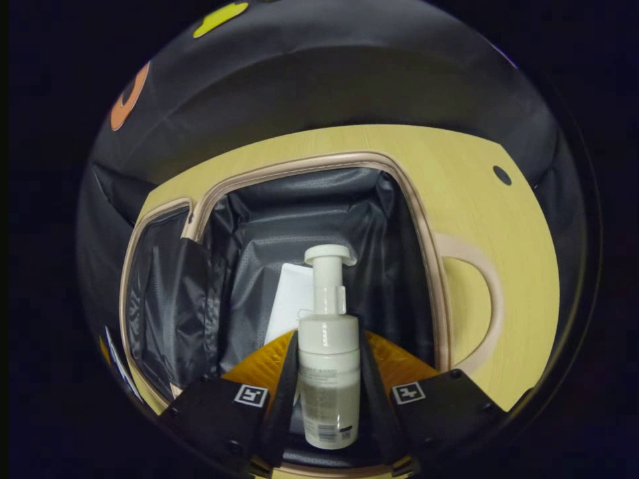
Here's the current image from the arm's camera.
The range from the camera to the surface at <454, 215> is 258 mm.
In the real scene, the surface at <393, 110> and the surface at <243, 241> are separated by 449 mm, point to point.
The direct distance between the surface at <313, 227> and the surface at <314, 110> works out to 345 mm.
